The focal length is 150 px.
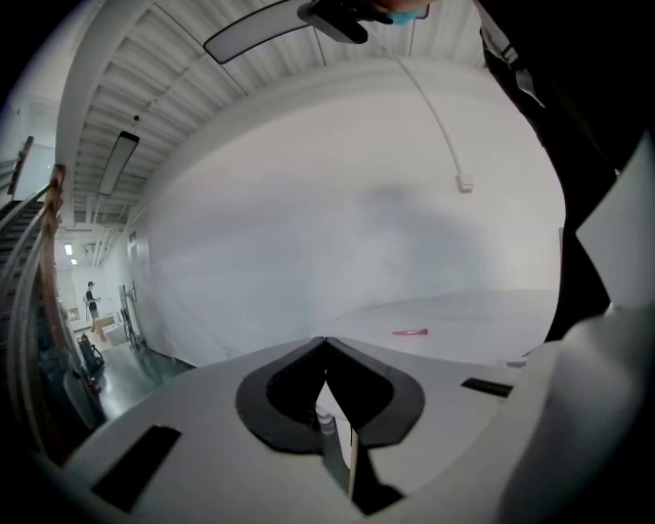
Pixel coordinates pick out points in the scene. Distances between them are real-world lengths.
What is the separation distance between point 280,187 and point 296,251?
38.8cm

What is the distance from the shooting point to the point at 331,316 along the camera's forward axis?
82.3cm

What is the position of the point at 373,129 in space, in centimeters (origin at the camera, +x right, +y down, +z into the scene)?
(27.1, -75.4, 68.6)

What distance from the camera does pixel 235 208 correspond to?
91.0 cm

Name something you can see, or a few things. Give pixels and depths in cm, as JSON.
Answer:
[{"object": "red pen", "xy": [413, 332], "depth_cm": 51.5}]

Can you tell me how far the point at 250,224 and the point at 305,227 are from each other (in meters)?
0.372

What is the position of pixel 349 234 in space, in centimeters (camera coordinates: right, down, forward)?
(12.5, -14.4, 76.7)

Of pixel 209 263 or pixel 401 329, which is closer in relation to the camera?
pixel 401 329

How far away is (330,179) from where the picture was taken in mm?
766

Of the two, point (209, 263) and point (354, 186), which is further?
point (209, 263)

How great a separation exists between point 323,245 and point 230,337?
1.003 metres

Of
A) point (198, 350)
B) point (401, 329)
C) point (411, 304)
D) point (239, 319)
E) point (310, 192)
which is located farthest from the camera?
point (198, 350)

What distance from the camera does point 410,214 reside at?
2.267 ft

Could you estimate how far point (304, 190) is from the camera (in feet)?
2.627

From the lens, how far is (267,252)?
879 mm

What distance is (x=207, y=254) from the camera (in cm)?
100.2

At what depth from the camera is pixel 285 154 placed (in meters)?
0.809

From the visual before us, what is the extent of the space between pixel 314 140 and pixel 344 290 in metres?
0.876
